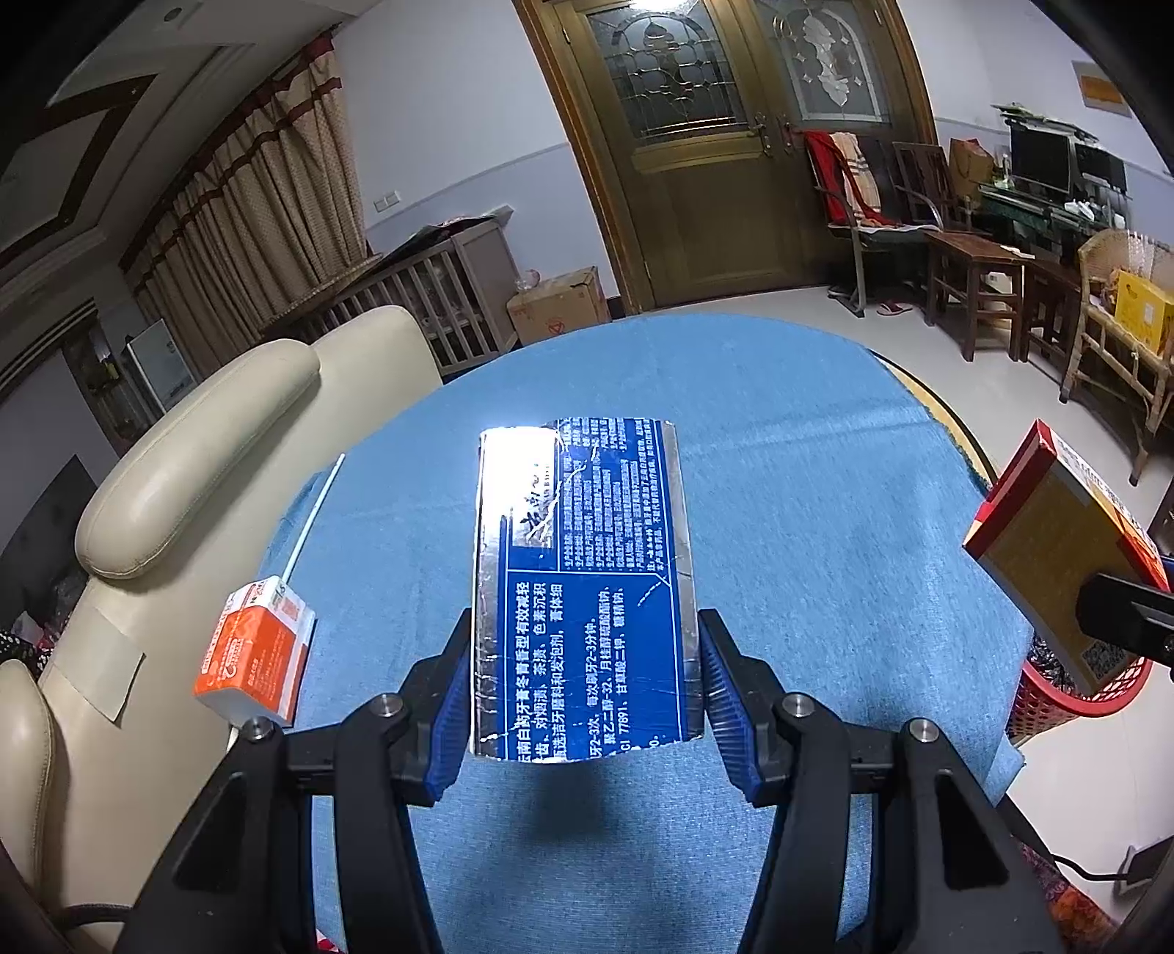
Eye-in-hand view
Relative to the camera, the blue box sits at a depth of 4.1 inches.
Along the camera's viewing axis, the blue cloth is 12.4 inches out.
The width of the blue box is 2.1 inches.
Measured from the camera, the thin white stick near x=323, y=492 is 23.7 inches away.
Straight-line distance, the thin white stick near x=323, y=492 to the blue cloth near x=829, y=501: 25.7 inches.
